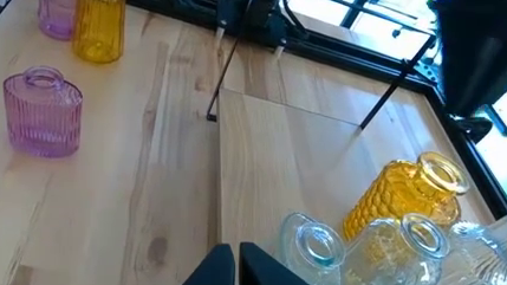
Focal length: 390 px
Question: If the small amber vase at (101, 8) is your reference, is the ribbed pink vase at (43, 98) up or down in this image?
Answer: down

Question: Does the ribbed pink vase at (43, 98) have a width above 2.9 centimetres?
Answer: yep

